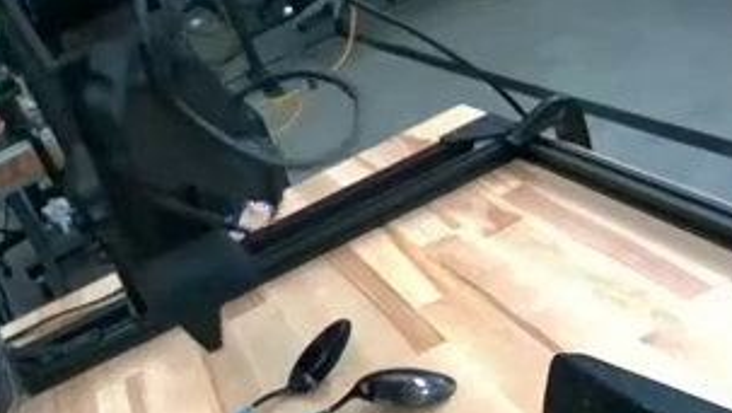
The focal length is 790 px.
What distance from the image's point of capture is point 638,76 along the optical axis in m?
3.28

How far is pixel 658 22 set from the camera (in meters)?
3.70

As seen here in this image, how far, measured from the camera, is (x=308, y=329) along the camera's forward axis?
64.7cm

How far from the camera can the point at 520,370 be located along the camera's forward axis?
530 mm

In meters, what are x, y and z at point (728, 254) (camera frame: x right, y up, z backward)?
(0.237, -0.035, -0.577)

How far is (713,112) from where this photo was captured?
2832 millimetres

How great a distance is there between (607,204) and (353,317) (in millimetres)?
223

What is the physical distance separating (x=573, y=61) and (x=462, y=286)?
3.17 m

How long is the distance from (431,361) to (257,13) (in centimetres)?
500.1

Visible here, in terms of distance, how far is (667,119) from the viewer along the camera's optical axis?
2886 mm

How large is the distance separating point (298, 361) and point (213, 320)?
164 mm

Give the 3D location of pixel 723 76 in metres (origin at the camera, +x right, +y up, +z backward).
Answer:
(1.207, 0.439, -3.042)

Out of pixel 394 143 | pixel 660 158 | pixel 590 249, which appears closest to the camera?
pixel 590 249

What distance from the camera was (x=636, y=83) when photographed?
10.581 feet

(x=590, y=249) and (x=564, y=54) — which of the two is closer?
(x=590, y=249)

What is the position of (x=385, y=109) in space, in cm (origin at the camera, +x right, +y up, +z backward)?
(6.9, 44.4, -382.6)

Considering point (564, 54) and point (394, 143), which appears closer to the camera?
point (394, 143)

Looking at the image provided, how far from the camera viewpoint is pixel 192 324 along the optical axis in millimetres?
429

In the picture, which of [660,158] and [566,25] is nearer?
[660,158]

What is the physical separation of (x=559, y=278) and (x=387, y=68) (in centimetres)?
387.7

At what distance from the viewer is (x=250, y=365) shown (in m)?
0.62

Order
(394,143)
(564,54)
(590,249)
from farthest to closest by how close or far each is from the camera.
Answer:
1. (564,54)
2. (394,143)
3. (590,249)

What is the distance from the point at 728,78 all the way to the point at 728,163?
1.965 feet
